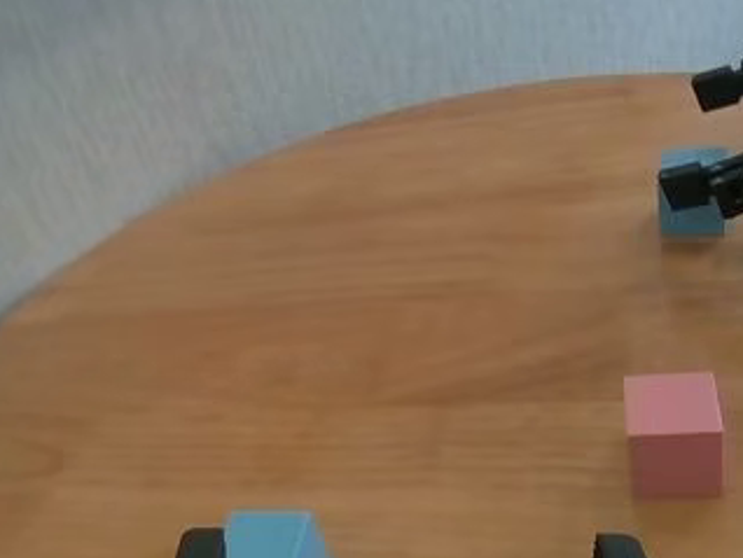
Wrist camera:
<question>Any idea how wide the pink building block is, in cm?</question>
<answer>About 3.0 cm.</answer>
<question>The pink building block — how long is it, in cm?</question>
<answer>About 4.2 cm.</answer>
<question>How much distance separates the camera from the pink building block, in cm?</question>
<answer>About 29.7 cm.</answer>
